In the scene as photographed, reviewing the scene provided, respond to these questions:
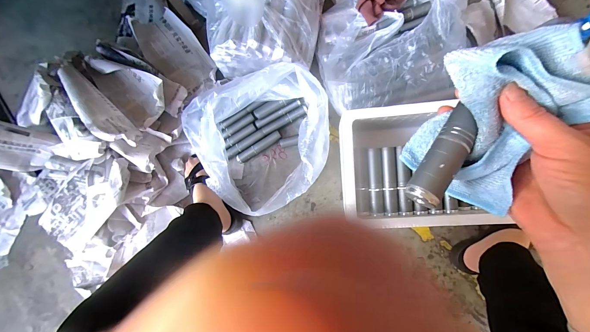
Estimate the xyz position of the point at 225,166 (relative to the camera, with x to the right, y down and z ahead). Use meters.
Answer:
(-0.150, 0.000, 0.558)

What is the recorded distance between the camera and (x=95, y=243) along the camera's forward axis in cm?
63.8

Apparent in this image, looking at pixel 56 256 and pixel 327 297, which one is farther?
pixel 56 256

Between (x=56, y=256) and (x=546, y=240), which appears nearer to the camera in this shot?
(x=546, y=240)

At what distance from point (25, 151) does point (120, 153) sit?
32.9 centimetres

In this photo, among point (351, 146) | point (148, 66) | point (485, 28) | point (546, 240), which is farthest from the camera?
point (148, 66)

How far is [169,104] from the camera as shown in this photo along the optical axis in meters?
0.661

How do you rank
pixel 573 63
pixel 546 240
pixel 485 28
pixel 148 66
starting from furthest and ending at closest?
pixel 148 66 > pixel 485 28 > pixel 546 240 > pixel 573 63

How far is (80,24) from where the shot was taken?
0.903 meters

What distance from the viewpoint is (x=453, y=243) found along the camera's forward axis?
1.955ft

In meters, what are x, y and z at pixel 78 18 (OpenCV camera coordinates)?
(-0.766, -0.520, 0.906)

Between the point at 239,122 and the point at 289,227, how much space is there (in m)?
0.311

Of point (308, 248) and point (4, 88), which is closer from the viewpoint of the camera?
point (308, 248)

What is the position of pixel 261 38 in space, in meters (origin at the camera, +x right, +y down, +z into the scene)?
(-0.077, -0.297, 0.599)

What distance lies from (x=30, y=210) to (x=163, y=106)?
468 mm

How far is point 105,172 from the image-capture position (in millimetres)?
610

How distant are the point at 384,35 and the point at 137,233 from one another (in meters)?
0.789

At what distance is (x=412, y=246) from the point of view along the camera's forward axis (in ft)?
2.018

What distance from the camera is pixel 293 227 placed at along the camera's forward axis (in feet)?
2.148

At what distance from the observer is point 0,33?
0.882 m

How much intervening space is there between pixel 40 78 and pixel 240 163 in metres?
0.516

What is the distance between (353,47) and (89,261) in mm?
861

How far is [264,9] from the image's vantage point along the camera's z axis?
0.589 meters
